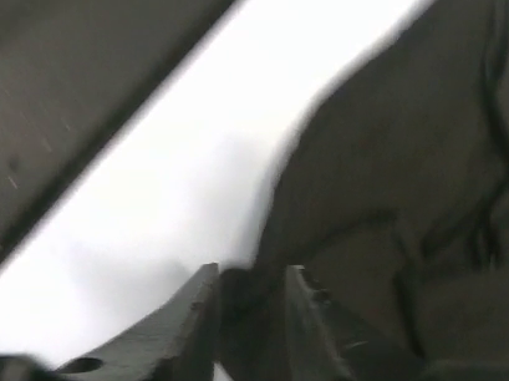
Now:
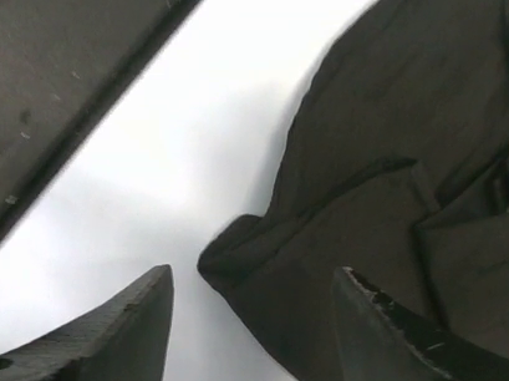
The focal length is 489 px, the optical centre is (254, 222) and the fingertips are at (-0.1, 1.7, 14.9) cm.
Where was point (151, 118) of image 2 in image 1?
[139, 167]
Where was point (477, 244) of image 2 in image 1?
[461, 295]
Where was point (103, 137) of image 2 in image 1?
[93, 184]
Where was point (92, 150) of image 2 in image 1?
[81, 196]
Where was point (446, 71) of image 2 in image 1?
[428, 128]
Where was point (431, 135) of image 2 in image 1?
[414, 188]
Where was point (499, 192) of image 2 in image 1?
[482, 244]
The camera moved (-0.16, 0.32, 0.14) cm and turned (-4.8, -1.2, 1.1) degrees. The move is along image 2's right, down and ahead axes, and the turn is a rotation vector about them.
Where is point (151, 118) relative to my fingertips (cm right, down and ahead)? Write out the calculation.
Same point in image 1: (139, 167)
Lens distortion: small, but the shift is too small to rely on once the turn is undone
Depth ≈ 16.7 cm
Right of the camera = (x - centre x) · depth / focal length = (151 - 254) · 16.7 / 489 = -3.5 cm
Down from the camera = (y - centre y) · depth / focal length = (118 - 222) · 16.7 / 489 = -3.6 cm
From the fingertips = (right, down, depth) - fingertips = (-3.5, -3.6, 16.7) - (-0.1, 1.7, 14.9) = (-3.4, -5.3, 1.8) cm
Would closing now pinch that exact spot? no
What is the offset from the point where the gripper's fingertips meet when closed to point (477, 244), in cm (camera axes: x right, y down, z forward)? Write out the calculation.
Same point in image 1: (461, 295)
Lens distortion: small
With the camera's turn undone = (461, 295) rotated by (4.8, 1.2, -1.1) degrees = (472, 250)
Shift in y = 250 - 244 = 6 px, too small to triangulate
Depth ≈ 21.5 cm
Right of the camera = (x - centre x) · depth / focal length = (477 - 254) · 21.5 / 489 = 9.8 cm
Down from the camera = (y - centre y) · depth / focal length = (244 - 222) · 21.5 / 489 = 1.0 cm
From the fingertips = (right, down, depth) - fingertips = (9.8, 1.0, 21.5) - (-0.1, 1.7, 14.9) = (9.9, -0.7, 6.6) cm
Would closing now pinch that exact spot? no
